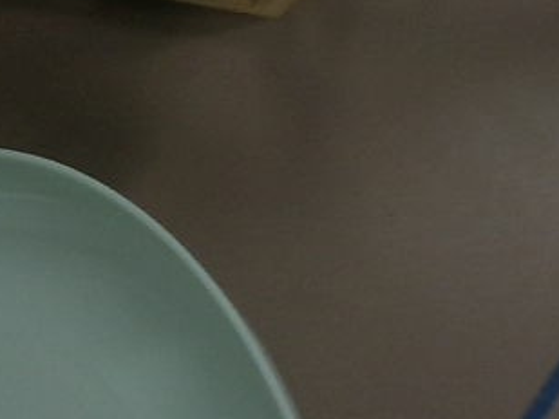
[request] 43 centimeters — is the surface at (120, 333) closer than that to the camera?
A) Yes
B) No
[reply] A) Yes
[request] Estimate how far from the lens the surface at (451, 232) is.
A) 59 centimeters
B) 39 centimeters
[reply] B) 39 centimeters
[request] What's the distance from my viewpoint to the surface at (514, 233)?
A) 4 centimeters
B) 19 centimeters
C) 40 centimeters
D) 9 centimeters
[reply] C) 40 centimeters
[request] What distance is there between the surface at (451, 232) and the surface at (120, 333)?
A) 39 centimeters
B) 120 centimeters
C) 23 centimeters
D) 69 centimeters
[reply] C) 23 centimeters
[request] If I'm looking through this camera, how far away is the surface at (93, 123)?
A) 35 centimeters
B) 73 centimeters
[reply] A) 35 centimeters
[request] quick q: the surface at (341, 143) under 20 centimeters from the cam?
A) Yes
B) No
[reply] B) No
